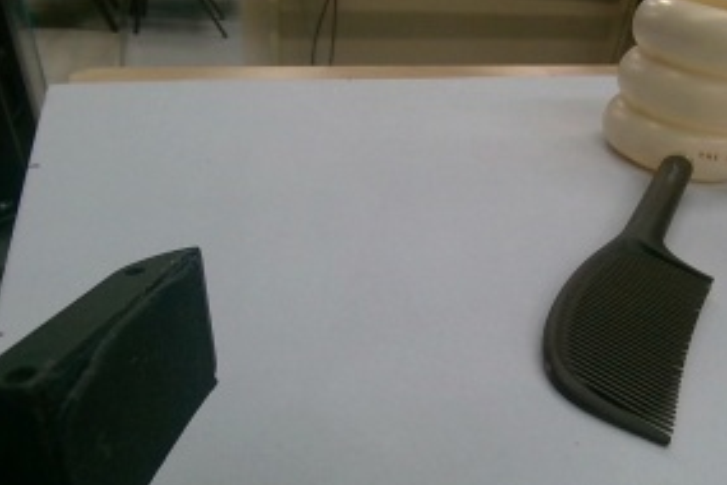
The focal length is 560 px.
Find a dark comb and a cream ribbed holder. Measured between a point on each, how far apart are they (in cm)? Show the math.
Dark comb: pixel (633, 292), depth ~ 23.3 cm
Cream ribbed holder: pixel (718, 52), depth ~ 30.6 cm
Offset in the image plane ~ 14.9 cm
Depth offset = 30.6 - 23.3 = 7.3 cm
Total distance = sqrt(offset in the image plane**2 + depth offset**2) = sqrt(14.9**2 + 7.3**2) = 16.6 cm
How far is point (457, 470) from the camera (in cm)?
16.3
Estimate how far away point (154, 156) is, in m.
0.303
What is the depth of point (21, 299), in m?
0.201
